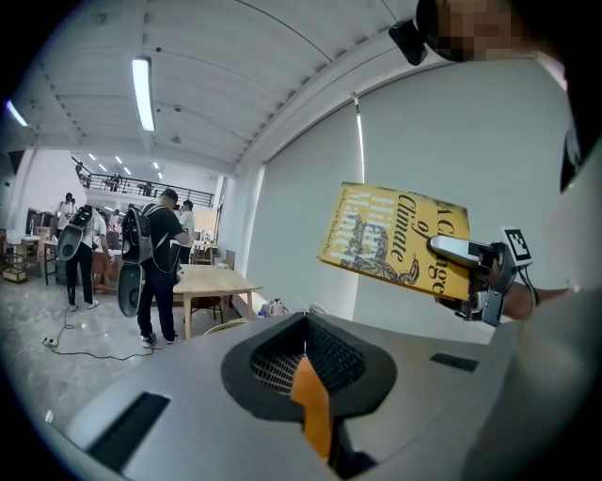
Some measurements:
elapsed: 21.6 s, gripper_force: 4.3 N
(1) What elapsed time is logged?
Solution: 21.6 s
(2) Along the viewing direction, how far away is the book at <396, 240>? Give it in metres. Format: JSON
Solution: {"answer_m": 0.20}
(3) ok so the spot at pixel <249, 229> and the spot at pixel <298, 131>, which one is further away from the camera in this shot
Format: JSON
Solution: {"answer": "spot at pixel <249, 229>"}
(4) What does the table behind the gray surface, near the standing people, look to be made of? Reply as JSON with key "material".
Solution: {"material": "wood"}
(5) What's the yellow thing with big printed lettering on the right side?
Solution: It's a book with a yellow cover.
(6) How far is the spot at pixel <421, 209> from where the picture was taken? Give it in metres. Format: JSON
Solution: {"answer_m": 0.21}
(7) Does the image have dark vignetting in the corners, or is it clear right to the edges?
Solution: Dark vignetting in the corners
